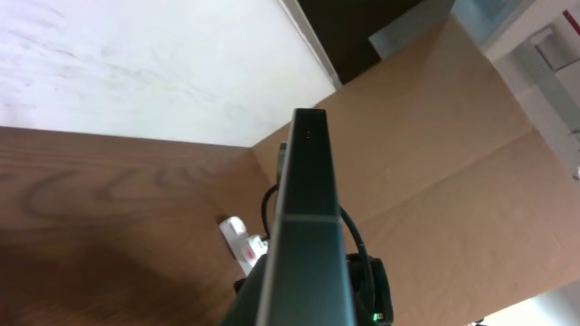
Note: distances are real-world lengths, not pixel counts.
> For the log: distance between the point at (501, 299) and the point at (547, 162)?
39.6 cm
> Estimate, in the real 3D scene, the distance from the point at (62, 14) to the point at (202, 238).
43.5 cm
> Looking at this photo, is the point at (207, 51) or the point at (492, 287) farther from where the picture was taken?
the point at (492, 287)
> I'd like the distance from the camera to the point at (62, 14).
30.5 cm
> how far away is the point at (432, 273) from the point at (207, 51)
86.5 cm
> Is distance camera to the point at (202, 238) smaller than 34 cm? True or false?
false
